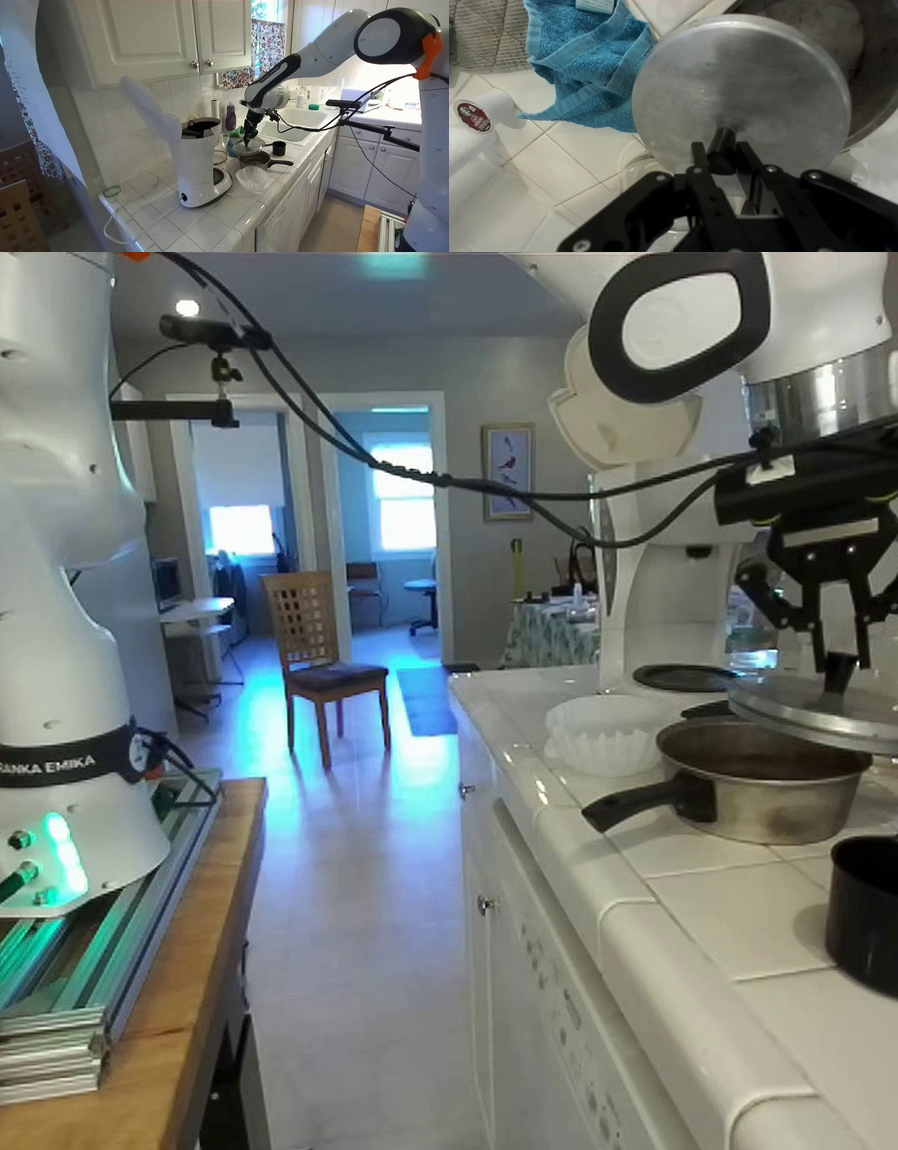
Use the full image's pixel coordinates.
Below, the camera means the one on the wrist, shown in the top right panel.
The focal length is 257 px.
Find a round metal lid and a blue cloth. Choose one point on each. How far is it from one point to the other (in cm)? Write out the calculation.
Round metal lid: pixel (739, 84), depth ≈ 15.8 cm
Blue cloth: pixel (589, 70), depth ≈ 23.2 cm
Offset across the image ≈ 12.0 cm
Depth offset = 23.2 - 15.8 = 7.4 cm
Total distance = √(offset across the image² + depth offset²) = √(12.0² + 7.4²) = 14.1 cm
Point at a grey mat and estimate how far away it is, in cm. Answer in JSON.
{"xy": [491, 35], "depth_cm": 28.0}
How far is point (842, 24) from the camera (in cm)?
22.1
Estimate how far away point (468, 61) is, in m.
0.303
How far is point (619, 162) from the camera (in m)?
0.370
